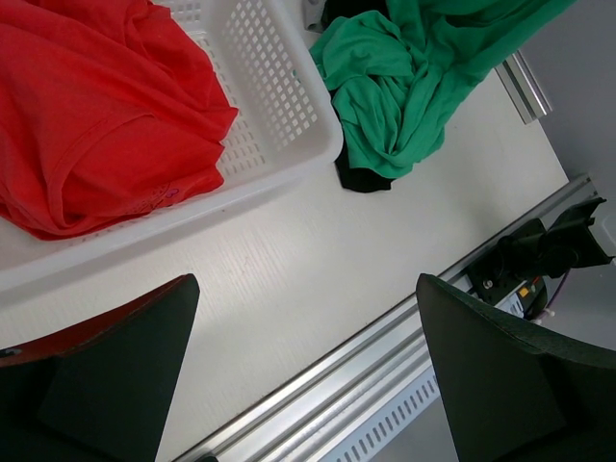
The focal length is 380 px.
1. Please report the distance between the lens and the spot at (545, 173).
Around 692 millimeters.
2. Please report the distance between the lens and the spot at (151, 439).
Around 107 millimeters.
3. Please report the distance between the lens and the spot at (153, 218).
Around 295 millimeters.
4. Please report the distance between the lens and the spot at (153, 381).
Around 108 millimeters.
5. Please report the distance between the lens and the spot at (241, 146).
Around 448 millimeters.
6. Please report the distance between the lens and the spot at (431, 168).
Around 574 millimeters.
